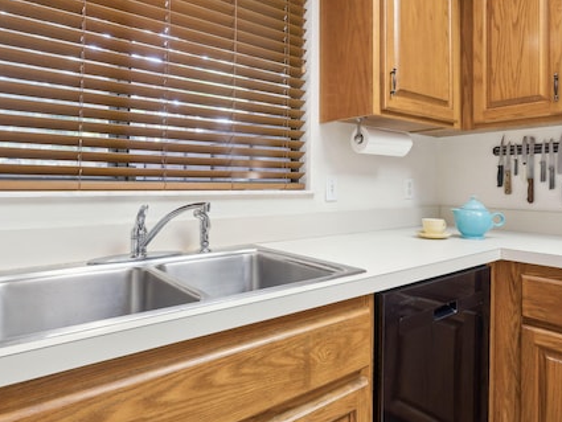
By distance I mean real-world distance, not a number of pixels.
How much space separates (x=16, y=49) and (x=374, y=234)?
143 centimetres

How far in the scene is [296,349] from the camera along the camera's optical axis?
878mm

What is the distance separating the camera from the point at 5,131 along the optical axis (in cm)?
109

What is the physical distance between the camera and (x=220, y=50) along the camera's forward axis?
142cm

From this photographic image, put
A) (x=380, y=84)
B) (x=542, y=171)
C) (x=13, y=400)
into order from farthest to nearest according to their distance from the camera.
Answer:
(x=542, y=171)
(x=380, y=84)
(x=13, y=400)

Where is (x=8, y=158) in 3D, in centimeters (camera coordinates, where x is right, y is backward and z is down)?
(-72, -109, -15)

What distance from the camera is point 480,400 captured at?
53.3 inches

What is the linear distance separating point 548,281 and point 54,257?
60.1 inches

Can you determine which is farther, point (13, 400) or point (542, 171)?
point (542, 171)

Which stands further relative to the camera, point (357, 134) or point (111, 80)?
point (357, 134)

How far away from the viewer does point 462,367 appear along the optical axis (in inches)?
50.1

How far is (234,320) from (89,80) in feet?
2.85

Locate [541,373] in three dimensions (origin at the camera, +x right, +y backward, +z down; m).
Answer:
(0.87, -1.29, 0.54)

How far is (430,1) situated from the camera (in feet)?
5.20

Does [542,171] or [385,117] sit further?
[542,171]

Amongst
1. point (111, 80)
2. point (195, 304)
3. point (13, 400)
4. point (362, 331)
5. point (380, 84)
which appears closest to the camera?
point (13, 400)

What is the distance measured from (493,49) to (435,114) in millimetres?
412

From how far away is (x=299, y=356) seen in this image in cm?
88

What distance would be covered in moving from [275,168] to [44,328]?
93cm

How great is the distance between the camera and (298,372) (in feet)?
2.89

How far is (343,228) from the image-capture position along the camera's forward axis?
1.77 m

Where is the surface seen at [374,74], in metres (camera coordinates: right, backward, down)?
(0.36, -1.43, -0.51)

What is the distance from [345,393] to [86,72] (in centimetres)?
114
